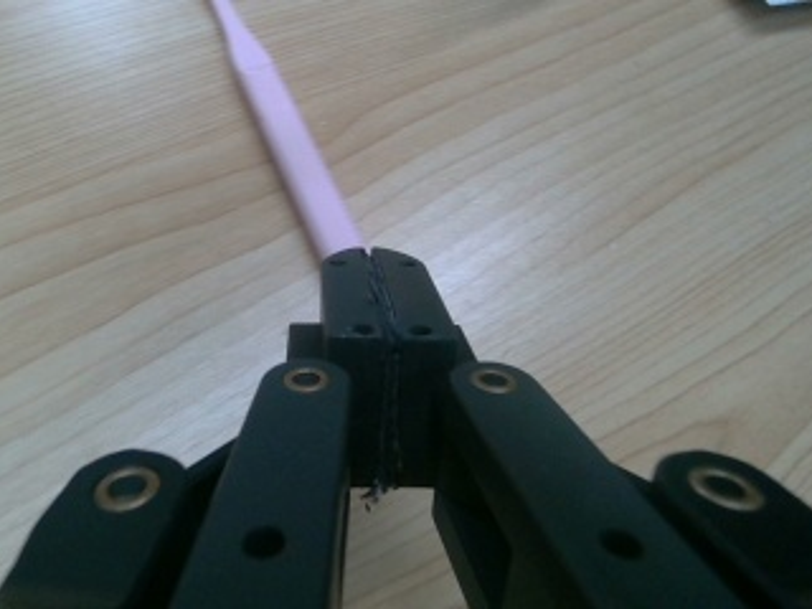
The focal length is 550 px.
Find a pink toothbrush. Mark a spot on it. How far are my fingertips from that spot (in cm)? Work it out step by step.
Where the fingertips would meet: pixel (356, 280), depth ≈ 10.8 cm
Pink toothbrush: pixel (303, 171), depth ≈ 15.8 cm
Ahead = object depth − fingertip depth = 15.8 − 10.8 = 5.0 cm
Right of the fingertips ≈ -1.3 cm
Down from the fingertips ≈ -3.4 cm
Total distance = √(ahead² + right² + down²) = √(5.0² + (-1.3)² + (-3.4)²) = 6.2 cm
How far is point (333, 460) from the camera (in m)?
0.061
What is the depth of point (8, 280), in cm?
14.0
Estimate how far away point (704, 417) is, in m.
0.142
